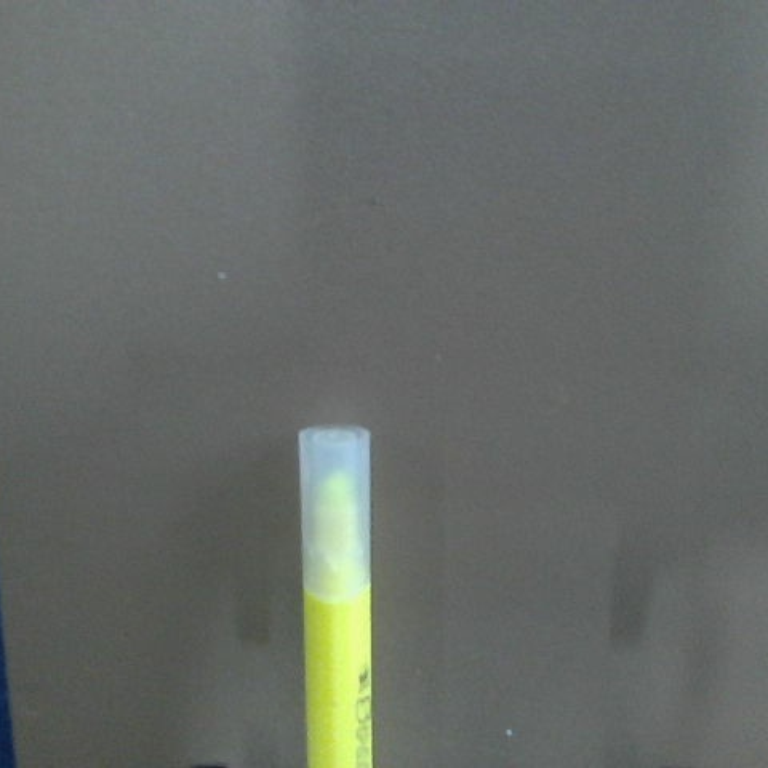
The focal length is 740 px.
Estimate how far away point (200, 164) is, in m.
0.16
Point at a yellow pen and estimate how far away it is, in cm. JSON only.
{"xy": [333, 452], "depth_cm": 16.6}
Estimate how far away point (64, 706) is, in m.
0.18
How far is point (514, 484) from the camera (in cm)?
17.2
